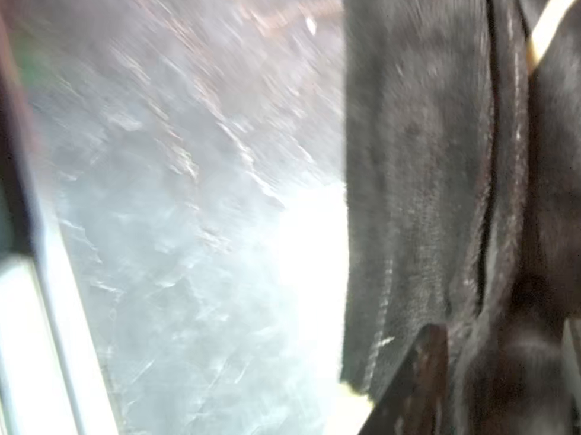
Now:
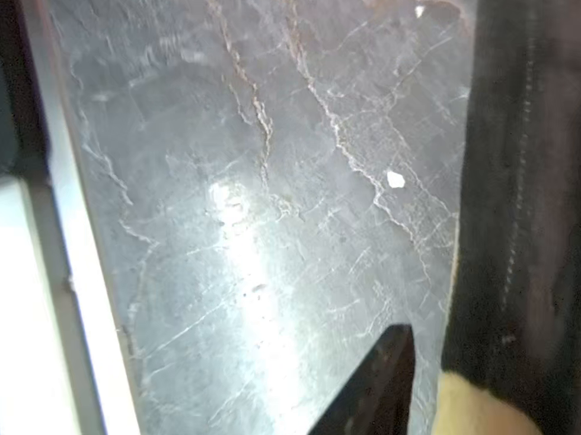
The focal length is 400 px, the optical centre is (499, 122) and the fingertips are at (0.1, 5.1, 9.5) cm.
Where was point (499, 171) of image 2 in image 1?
[370, 169]
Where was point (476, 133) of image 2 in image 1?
[352, 133]
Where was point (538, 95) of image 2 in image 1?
[399, 79]
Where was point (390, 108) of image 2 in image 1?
[294, 128]
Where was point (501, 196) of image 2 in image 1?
[375, 194]
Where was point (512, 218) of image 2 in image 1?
[386, 217]
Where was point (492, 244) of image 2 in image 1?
[371, 246]
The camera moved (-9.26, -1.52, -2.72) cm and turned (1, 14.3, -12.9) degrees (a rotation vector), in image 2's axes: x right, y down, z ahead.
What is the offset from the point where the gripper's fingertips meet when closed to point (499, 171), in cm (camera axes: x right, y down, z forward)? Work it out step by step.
Match in image 1: (370, 169)
Lens distortion: small
Without the rotation = (370, 169) rotated by (-1, -14.3, 12.9) degrees = (238, 136)
Disparity in x = 238 - 499 = -261 px
Pixels from centre = 238 - 499 = -261 px
Depth = (focal length * move right - pixels from centre * move ahead) / disparity = (400 * (-9.26) - (-261) * (-2.72)) / (-261) = (-3704 - 709.92) / (-261) = -4413.92 / (-261) = 16.9 cm
Right of the camera ≈ 0.0 cm
Down from the camera ≈ 1.9 cm
Offset = (right, down, depth) - fingertips = (0.0, 1.9, 16.9) - (0.1, 5.1, 9.5) = (-0.1, -3.2, 7.4) cm
Would closing now pinch that exact spot? no
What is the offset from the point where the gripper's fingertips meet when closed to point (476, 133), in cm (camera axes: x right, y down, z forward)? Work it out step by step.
Match in image 1: (352, 133)
Lens distortion: small
Without the rotation = (352, 133) rotated by (-1, -14.3, 12.9) degrees = (226, 92)
Disparity in x = 226 - 476 = -250 px
Pixels from centre = 226 - 499 = -273 px
Depth = (focal length * move right - pixels from centre * move ahead) / disparity = (400 * (-9.26) - (-273) * (-2.72)) / (-250) = (-3704 - 742.56) / (-250) = -4446.56 / (-250) = 17.8 cm
Right of the camera = (x - centre x) * depth / focal length = (476 - 499) * 17.8 / 400 = -1.0 cm
Down from the camera = (y - centre y) * depth / focal length = (133 - 122) * 17.8 / 400 = 0.5 cm
Offset = (right, down, depth) - fingertips = (-1.0, 0.5, 17.8) - (0.1, 5.1, 9.5) = (-1.1, -4.6, 8.3) cm
Would closing now pinch that exact spot? no
